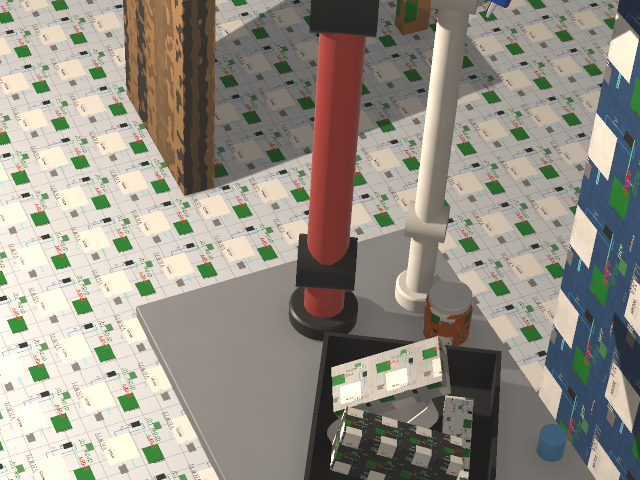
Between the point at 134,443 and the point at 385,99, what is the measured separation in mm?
1288

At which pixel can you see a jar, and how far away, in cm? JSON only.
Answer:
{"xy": [448, 312], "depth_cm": 308.7}

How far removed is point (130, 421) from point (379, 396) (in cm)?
113.2

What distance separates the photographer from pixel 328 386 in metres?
3.075

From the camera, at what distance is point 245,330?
3.160m

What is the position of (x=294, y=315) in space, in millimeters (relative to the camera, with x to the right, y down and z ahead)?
(-44, 131, 3146)

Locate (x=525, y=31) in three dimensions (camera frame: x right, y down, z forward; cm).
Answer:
(56.0, -56.8, 494.6)

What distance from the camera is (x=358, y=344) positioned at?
10.067ft

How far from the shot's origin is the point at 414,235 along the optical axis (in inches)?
121.66

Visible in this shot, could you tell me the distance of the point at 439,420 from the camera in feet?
9.956

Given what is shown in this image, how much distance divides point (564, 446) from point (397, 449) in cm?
33.1

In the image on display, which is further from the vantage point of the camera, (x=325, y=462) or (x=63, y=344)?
(x=63, y=344)

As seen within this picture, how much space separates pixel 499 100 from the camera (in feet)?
15.542

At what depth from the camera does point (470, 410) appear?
300.4 centimetres

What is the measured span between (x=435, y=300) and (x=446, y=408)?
0.651ft

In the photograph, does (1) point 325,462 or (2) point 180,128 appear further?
(2) point 180,128

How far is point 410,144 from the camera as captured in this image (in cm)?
460.0

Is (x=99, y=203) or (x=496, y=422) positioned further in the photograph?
(x=99, y=203)
